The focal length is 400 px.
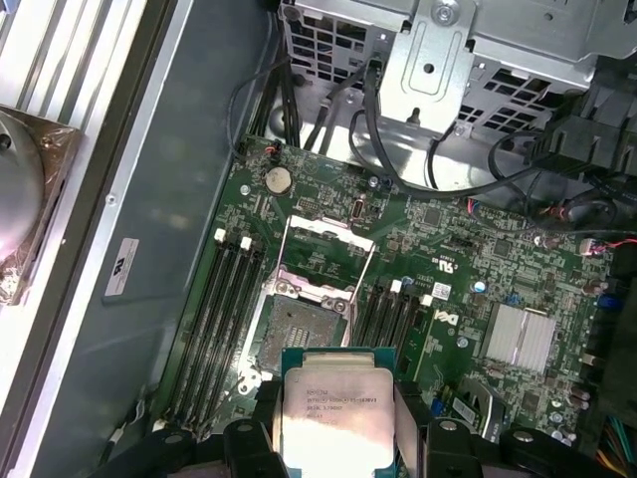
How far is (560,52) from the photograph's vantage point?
0.759ft

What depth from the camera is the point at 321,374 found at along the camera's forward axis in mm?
153

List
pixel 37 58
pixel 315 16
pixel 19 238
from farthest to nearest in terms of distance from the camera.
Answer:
pixel 37 58, pixel 19 238, pixel 315 16

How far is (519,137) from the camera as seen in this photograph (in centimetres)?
31.9

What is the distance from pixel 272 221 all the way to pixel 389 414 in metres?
0.189

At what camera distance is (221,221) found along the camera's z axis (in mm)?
310

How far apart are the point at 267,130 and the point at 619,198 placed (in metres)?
0.251

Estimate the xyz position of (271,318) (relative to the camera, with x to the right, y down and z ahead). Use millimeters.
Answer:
(-34, 57, 301)

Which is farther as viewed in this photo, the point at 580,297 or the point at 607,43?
the point at 580,297

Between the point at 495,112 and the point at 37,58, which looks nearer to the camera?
the point at 495,112

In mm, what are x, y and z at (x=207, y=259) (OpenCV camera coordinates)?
(-84, 12, 306)

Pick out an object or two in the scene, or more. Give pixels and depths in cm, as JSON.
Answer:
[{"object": "cpu cover", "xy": [328, 250], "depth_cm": 30.6}]

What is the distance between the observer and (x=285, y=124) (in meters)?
0.325

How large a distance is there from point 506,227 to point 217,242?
22.2 centimetres

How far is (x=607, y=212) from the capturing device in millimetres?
295

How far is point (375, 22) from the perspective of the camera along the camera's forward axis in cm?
23.6

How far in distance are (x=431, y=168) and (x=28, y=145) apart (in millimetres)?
328

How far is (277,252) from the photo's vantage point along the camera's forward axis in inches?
12.08
